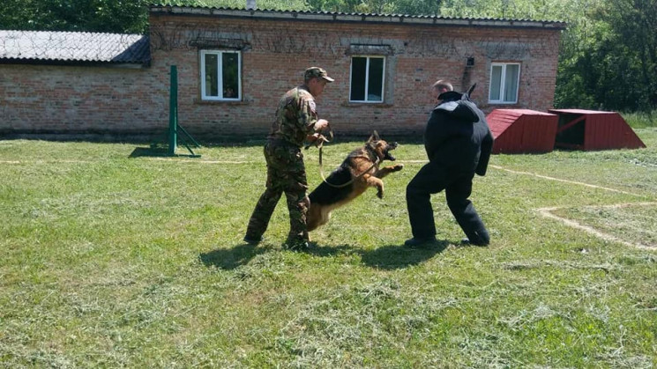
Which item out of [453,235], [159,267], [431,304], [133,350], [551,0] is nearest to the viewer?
[133,350]

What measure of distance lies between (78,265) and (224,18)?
1203 centimetres

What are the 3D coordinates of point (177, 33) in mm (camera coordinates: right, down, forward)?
(-4294, -4294, 15805)

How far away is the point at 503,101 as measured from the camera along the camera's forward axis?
722 inches

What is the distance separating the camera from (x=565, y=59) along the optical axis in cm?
2845

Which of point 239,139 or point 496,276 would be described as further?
point 239,139

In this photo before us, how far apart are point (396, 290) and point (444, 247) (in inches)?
57.0

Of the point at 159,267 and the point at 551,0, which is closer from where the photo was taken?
the point at 159,267

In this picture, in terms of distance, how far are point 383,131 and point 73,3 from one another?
18142 millimetres

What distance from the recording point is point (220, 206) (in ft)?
25.8

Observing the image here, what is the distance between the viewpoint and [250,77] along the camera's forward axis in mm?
16453

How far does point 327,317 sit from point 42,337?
203 cm

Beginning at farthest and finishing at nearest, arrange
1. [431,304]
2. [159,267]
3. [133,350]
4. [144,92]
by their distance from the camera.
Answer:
1. [144,92]
2. [159,267]
3. [431,304]
4. [133,350]

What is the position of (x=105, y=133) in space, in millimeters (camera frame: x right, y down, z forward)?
(-6481, -1486, 16125)

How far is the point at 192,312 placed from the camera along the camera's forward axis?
14.3 feet

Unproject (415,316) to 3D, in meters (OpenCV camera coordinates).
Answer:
(0.67, 1.02, 4.27)

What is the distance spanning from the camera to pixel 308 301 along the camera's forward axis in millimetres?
4523

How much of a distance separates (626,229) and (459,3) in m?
45.1

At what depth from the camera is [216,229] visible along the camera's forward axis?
6641mm

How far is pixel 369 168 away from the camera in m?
6.16

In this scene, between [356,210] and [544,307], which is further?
[356,210]

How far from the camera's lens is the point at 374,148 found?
20.7ft

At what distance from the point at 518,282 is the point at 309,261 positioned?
196 centimetres
